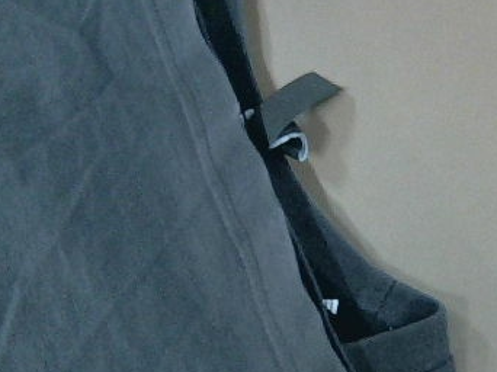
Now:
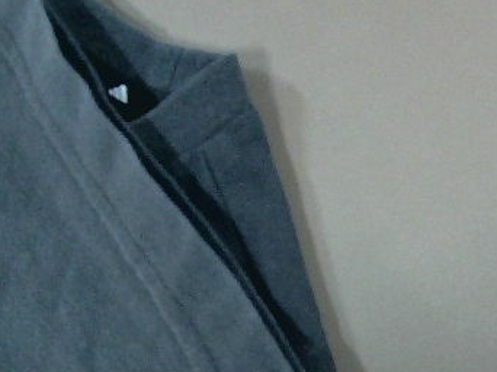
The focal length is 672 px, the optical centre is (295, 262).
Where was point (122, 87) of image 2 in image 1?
[335, 301]
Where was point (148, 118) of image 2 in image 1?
[360, 345]
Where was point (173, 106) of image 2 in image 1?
[386, 344]
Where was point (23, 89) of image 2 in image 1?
[248, 284]
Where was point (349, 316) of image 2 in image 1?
out of view
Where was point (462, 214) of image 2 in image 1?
out of view
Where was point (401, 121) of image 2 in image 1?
out of view
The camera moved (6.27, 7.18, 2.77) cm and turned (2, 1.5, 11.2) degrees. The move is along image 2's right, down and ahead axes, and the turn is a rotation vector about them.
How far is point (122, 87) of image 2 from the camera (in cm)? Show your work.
Match in image 1: (335, 301)
Lens distortion: small
Without the rotation = (335, 301) rotated by (-2, -1.5, -11.2) degrees = (327, 318)
Parallax in y = 318 - 87 = 231 px
Pixels from centre = 318 - 262 = 56 px
Depth = (focal length · move down - pixels from centre · move ahead) / parallax = (672 · 7.18 - 56 · 2.77) / 231 = (4824.96 - 155.12) / 231 = 4669.84 / 231 = 20.2 cm
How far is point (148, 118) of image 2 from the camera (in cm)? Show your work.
Match in image 1: (360, 345)
Lens distortion: small
Without the rotation = (360, 345) rotated by (-2, -1.5, -11.2) degrees = (360, 356)
Parallax in y = 356 - 118 = 238 px
Pixels from centre = 356 - 262 = 94 px
Depth = (focal length · move down - pixels from centre · move ahead) / parallax = (672 · 7.18 - 94 · 2.77) / 238 = (4824.96 - 260.38) / 238 = 4564.58 / 238 = 19.2 cm
